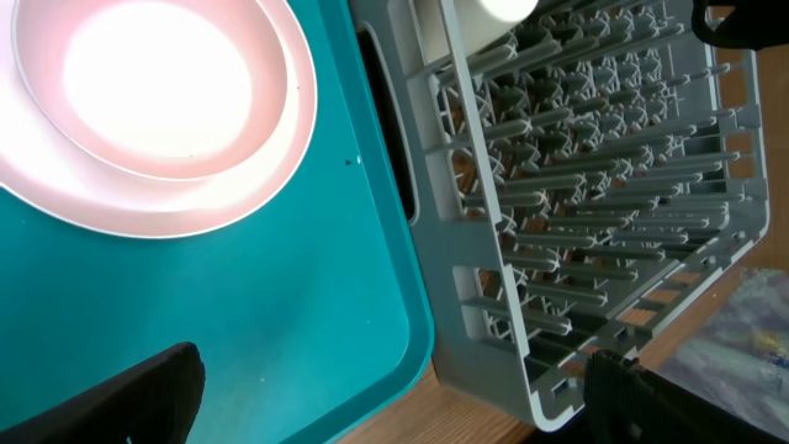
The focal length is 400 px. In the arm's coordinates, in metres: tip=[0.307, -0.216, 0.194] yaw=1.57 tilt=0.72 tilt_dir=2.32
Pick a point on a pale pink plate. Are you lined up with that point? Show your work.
Pale pink plate: pixel (118, 202)
Going straight down, the gripper lands at: (230, 275)
Gap right in the image ≈ -0.063 m
Gap up in the image ≈ 0.046 m
Image right, in the arm's axes = (cos(yaw), sin(yaw)) = (cos(1.57), sin(1.57)) = (0.001, 1.000)
Image up, in the arm's axes = (-sin(yaw), cos(yaw)) = (-1.000, 0.001)
Move = gap right · image right + gap up · image up = -0.063 · (0.001, 1.000) + 0.046 · (-1.000, 0.001) = (-0.046, -0.063) m
Goal = tip + move = (0.307, -0.216) + (-0.046, -0.063) = (0.261, -0.279) m
Distance to move = √((-0.046)² + (-0.063)²) = 0.078 m
Lined up (within 0.02 m)? 0.078 ≥ 0.02, so no
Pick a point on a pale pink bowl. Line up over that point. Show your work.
Pale pink bowl: pixel (44, 57)
Going straight down, the gripper lands at: (230, 275)
Gap right in the image ≈ -0.096 m
Gap up in the image ≈ 0.121 m
Image right, in the arm's axes = (cos(yaw), sin(yaw)) = (cos(1.57), sin(1.57)) = (0.001, 1.000)
Image up, in the arm's axes = (-sin(yaw), cos(yaw)) = (-1.000, 0.001)
Move = gap right · image right + gap up · image up = -0.096 · (0.001, 1.000) + 0.121 · (-1.000, 0.001) = (-0.121, -0.096) m
Goal = tip + move = (0.307, -0.216) + (-0.121, -0.096) = (0.186, -0.312) m
Distance to move = √((-0.121)² + (-0.096)²) = 0.154 m
Lined up to begin with (within 0.02 m)? 0.154 ≥ 0.02, so no
